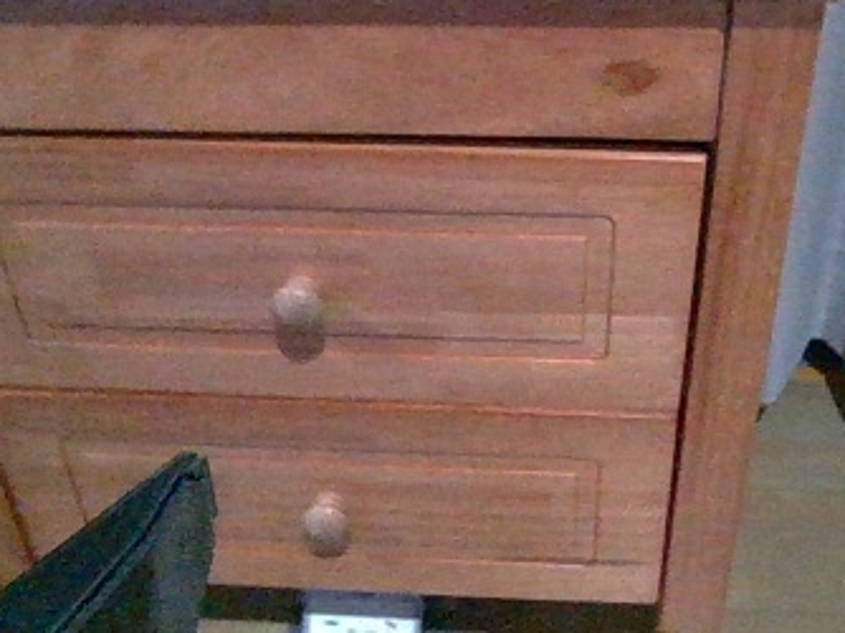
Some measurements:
Question: Tell me the distance between the camera and the drawer at x=302, y=279.
Answer: ~49 centimetres

Question: Tell me the distance between the camera and the nightstand at x=714, y=231.
Answer: ~47 centimetres

Question: Operator check: the drawer at x=302, y=279 left or right of TCP?
Answer: left

Question: Give the lateral move that would center the gripper on the nightstand at x=714, y=231.
Answer: right 7 centimetres

